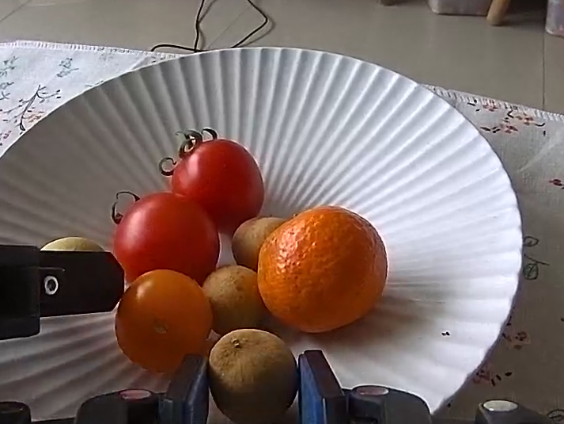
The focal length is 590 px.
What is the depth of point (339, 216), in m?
0.177
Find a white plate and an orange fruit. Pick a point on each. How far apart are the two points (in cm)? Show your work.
White plate: at (333, 130), depth ≈ 25.3 cm
Orange fruit: at (324, 262), depth ≈ 17.1 cm
Offset in the image plane ≈ 5.5 cm
Depth offset = 25.3 − 17.1 = 8.2 cm
Straight-line distance = √(offset in the image plane² + depth offset²) = √(5.5² + 8.2²) = 9.9 cm
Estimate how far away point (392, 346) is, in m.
0.174
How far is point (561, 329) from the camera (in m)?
0.202
